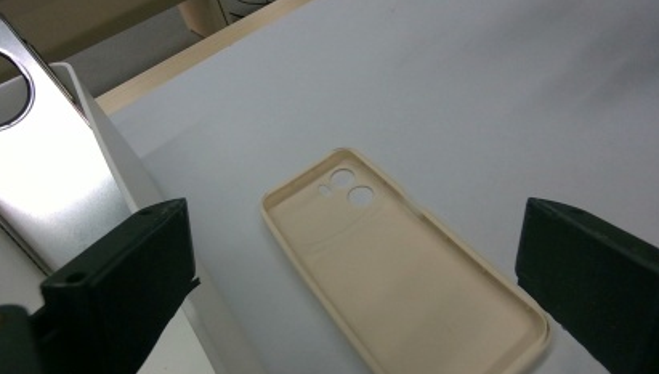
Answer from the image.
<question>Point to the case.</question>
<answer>(404, 275)</answer>
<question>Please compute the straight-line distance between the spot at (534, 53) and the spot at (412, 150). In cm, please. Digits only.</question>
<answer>15.6</answer>
